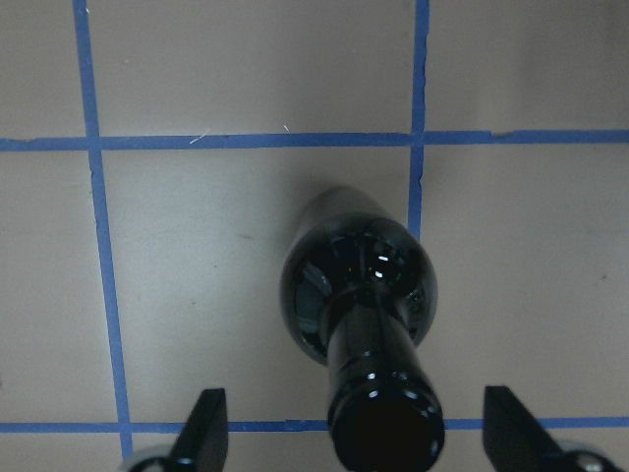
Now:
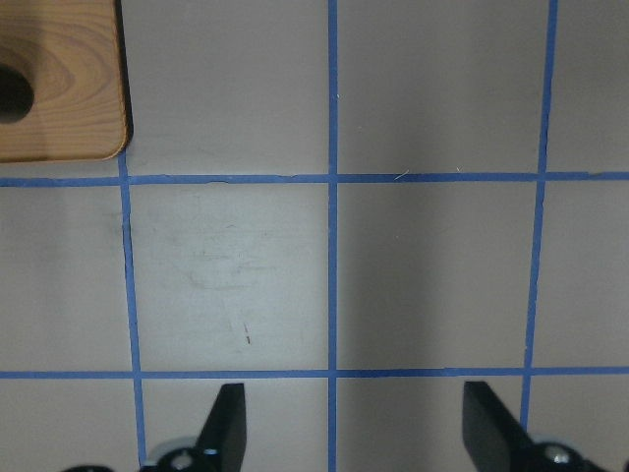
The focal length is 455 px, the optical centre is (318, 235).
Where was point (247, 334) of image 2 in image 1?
out of view
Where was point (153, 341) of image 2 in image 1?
out of view
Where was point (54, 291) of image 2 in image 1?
out of view
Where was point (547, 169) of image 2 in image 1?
[426, 128]
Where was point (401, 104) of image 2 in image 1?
[189, 23]
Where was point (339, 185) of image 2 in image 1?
[105, 153]
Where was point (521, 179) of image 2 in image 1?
[386, 143]
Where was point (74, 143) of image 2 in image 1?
out of view
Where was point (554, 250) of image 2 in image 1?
[441, 251]
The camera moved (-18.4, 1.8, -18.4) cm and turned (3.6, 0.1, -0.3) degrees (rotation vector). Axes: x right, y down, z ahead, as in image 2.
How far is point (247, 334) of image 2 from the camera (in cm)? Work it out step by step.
Same point in image 1: out of view, so can't triangulate
Depth by eye ~ 55.4 cm
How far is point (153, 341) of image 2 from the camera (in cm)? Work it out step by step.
Same point in image 1: out of view, so can't triangulate
Depth by eye ~ 55.5 cm
